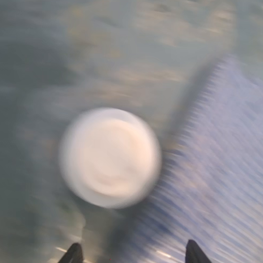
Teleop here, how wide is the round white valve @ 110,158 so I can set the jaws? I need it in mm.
65 millimeters
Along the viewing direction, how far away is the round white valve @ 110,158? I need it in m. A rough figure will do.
0.11 meters
